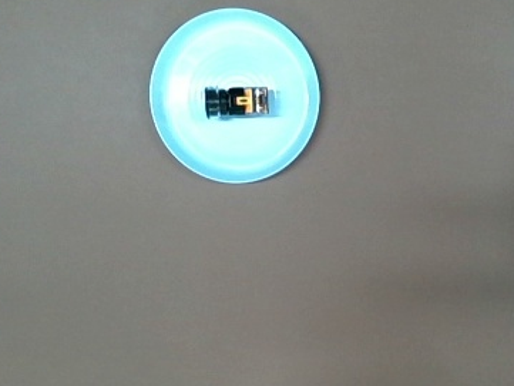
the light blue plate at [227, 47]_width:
18.5 centimeters
